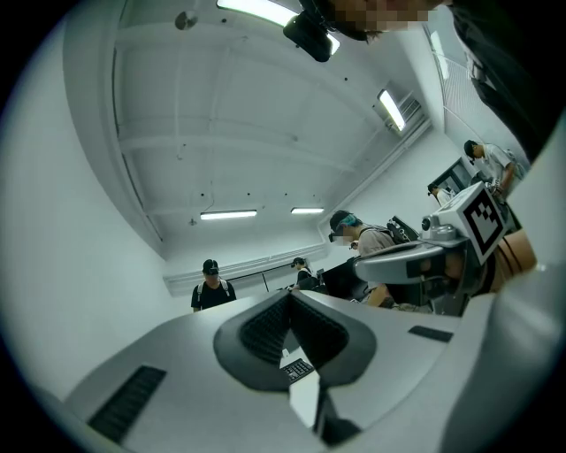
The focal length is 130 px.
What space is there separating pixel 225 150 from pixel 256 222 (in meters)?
2.461

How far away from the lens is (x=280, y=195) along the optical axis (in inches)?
144.34

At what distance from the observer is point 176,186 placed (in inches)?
86.41

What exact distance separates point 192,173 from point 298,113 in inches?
88.86

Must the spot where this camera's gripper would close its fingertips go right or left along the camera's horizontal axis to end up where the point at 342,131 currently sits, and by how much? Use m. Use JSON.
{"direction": "right", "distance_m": 1.294}

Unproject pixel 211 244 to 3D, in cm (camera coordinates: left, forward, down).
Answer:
(209.3, 353.0, 57.5)

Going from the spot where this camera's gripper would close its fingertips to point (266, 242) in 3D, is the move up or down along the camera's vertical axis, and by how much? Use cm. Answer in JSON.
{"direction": "down", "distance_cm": 53.3}

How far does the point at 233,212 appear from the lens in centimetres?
267.6

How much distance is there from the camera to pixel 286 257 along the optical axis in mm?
4175

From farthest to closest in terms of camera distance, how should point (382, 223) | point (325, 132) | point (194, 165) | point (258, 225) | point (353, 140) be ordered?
point (258, 225), point (382, 223), point (353, 140), point (325, 132), point (194, 165)

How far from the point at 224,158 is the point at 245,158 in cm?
41.0

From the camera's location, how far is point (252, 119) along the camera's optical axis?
69.95 inches

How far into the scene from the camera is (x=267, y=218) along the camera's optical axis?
14.052ft

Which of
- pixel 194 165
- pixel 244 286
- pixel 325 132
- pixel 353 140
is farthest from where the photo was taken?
pixel 244 286

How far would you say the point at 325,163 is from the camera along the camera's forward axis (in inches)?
117.79

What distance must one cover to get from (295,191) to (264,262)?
2.272 m

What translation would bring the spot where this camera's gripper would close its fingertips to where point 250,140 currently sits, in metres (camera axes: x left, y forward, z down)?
(0.572, 1.863, -1.478)

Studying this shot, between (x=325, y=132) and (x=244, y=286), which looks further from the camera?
(x=244, y=286)

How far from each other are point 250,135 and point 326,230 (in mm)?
4127

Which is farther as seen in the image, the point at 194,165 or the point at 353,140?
the point at 353,140

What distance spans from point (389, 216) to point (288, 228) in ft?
10.621

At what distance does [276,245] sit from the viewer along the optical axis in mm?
4314

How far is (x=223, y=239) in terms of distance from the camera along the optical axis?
3.737 metres

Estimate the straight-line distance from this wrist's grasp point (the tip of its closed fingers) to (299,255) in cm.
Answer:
449.6

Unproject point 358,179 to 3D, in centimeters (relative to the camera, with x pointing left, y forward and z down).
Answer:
(-228.2, 364.6, -140.4)

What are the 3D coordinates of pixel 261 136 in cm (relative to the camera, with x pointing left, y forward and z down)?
(40.8, 208.5, -156.8)

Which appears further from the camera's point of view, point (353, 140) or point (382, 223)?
point (382, 223)
